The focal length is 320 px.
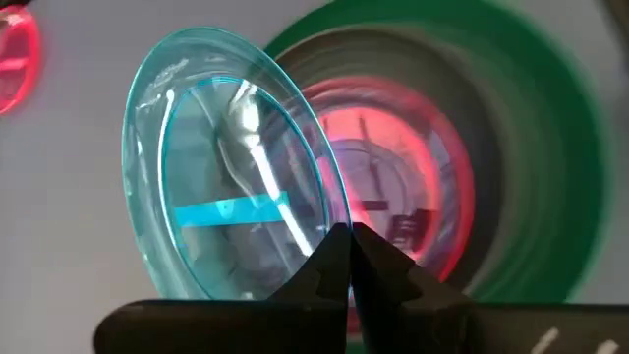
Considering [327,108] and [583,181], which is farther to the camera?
[327,108]

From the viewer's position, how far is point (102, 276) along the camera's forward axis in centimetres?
34.4

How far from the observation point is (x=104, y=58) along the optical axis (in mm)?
388

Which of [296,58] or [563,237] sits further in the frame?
[296,58]

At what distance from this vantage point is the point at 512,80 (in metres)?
0.19

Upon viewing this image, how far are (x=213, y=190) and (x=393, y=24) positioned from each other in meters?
0.16

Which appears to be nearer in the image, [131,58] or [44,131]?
[131,58]

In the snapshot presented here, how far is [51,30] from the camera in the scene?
0.45 metres

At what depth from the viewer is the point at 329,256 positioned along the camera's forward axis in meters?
0.08

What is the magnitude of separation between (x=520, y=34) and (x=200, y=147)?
0.19m

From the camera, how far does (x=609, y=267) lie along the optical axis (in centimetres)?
17.8

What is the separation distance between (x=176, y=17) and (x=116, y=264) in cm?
27.5

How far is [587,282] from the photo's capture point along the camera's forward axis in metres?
0.18

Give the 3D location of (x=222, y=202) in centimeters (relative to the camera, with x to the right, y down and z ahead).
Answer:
(-4.5, 1.0, 15.2)

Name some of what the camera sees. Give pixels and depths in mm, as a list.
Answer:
- small pink striped plate (15, 49): 465 mm
- small translucent blue plate (226, 177): 151 mm
- large dark green plate (550, 147): 176 mm

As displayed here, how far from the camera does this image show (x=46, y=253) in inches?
15.35

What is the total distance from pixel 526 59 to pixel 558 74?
19 mm

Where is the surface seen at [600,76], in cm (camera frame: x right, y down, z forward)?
(17.0, -6.3, 18.9)
